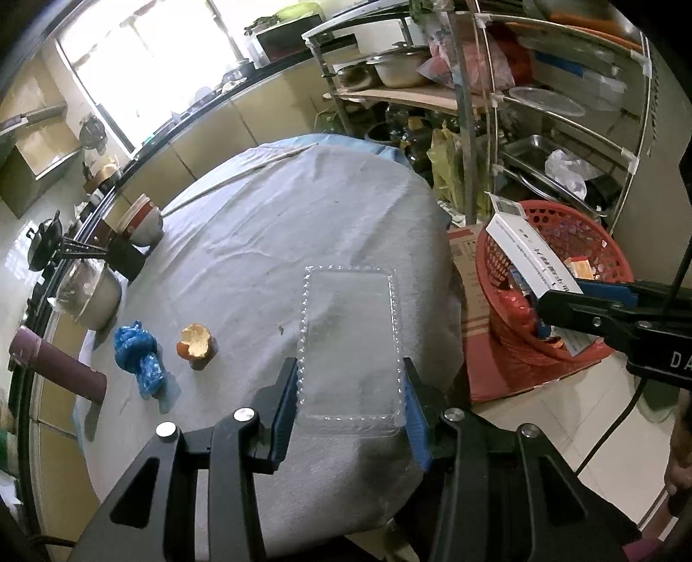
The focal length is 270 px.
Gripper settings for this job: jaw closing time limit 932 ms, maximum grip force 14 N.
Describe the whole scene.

A black gripper reaches over a table covered with a pale grey cloth, with a clear plastic item between its jaws and a few small objects lying to the left. A kitchen counter with pots and utensils runs along the wall beneath a bright window. On the right are metal shelves holding cookware and a red basket filled with assorted items.

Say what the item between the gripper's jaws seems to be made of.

It seems to be made of clear, thin plastic.

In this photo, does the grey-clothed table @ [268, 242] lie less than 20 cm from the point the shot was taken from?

no

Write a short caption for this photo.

Gripper over a cloth-covered kitchen table

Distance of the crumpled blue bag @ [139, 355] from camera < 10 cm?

no

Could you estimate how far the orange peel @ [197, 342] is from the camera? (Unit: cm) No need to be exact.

26 cm

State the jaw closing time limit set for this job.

The jaw closing time limit is 932 ms.

